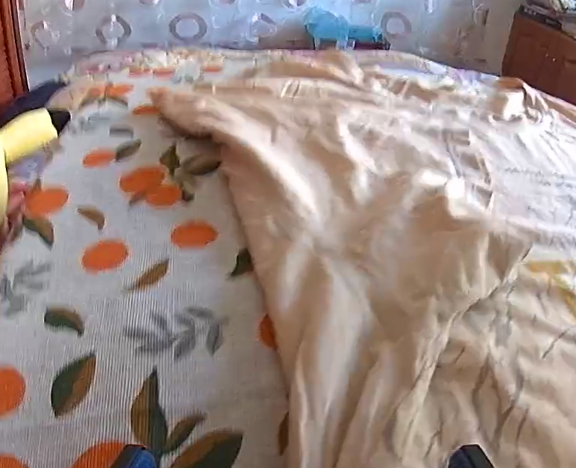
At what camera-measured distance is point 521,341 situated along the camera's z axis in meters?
0.163

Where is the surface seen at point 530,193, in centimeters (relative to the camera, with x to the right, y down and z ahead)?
(15.2, -3.2, 26.4)

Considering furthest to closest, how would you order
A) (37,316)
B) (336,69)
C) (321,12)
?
1. (321,12)
2. (336,69)
3. (37,316)

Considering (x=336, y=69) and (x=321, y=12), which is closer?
(x=336, y=69)

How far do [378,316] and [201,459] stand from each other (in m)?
0.077

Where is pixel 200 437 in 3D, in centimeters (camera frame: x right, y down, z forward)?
(-2.7, 5.9, 12.5)

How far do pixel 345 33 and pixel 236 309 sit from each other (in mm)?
1955

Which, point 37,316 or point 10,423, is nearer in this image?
point 10,423

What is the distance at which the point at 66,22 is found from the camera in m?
1.747

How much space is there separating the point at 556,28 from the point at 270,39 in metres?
1.313

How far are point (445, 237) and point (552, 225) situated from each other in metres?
0.106

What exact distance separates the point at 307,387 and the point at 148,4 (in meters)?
2.062

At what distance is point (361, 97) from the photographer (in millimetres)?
342

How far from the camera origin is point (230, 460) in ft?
0.394

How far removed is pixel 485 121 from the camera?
347 millimetres

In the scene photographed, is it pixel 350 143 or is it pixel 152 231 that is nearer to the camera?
pixel 152 231

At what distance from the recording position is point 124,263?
0.599 feet

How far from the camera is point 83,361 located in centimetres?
14.3

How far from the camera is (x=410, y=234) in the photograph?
7.30 inches

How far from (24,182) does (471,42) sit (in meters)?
2.127

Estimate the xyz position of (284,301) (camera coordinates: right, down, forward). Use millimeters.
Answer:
(-1, 24, 161)

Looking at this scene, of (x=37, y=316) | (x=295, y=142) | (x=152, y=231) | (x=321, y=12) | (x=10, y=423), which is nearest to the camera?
(x=10, y=423)

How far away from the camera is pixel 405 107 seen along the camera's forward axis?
34.1cm
